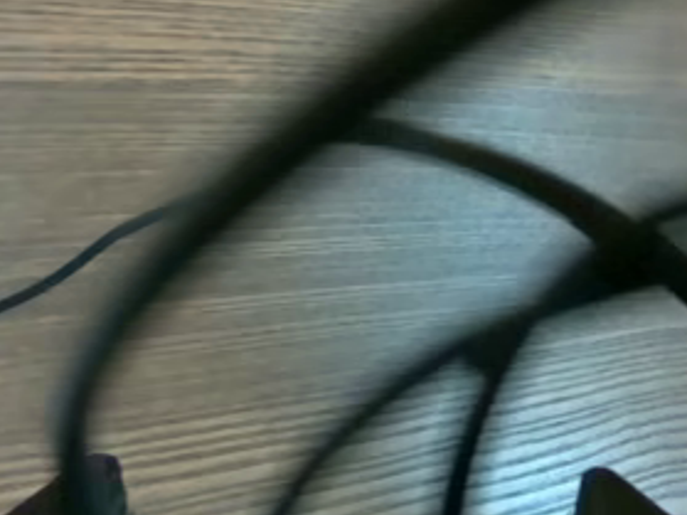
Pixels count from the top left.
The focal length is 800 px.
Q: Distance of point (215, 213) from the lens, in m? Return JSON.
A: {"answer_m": 0.293}
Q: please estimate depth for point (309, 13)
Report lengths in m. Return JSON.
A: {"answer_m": 0.295}
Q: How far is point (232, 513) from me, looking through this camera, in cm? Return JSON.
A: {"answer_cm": 32.1}
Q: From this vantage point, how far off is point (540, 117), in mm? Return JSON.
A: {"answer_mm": 353}
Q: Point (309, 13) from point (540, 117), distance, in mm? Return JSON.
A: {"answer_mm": 120}
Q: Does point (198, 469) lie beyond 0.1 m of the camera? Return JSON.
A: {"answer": true}
